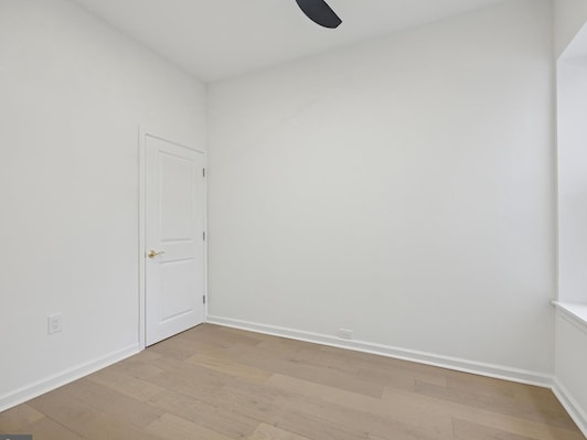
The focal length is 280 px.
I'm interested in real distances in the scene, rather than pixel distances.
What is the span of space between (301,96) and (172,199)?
1.73 m

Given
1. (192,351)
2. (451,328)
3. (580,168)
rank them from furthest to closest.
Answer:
(192,351)
(451,328)
(580,168)

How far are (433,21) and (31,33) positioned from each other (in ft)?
10.00

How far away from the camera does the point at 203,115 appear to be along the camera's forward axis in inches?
138

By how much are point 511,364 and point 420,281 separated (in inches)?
34.1

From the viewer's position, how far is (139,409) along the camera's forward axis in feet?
5.99

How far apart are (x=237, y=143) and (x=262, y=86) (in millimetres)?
685

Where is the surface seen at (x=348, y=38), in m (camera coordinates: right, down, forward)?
(0.51, -1.69, 2.60)

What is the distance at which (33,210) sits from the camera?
6.80 feet

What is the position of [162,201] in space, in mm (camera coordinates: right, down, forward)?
(-1329, -191, 2967)

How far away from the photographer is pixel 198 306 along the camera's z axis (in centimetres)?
337

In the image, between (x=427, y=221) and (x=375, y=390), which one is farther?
(x=427, y=221)

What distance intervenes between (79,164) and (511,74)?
344cm

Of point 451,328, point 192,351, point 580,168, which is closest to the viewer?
point 580,168

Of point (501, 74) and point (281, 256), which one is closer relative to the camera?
point (501, 74)

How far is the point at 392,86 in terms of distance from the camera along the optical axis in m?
2.51

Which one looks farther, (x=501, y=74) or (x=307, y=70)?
(x=307, y=70)

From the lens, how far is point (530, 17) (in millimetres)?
2033

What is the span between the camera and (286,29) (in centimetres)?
254

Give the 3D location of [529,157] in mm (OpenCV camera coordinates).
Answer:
(1779, -474, 2023)

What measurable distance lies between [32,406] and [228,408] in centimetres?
128

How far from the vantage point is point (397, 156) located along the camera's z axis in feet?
8.07

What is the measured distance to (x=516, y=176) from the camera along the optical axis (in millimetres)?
2057
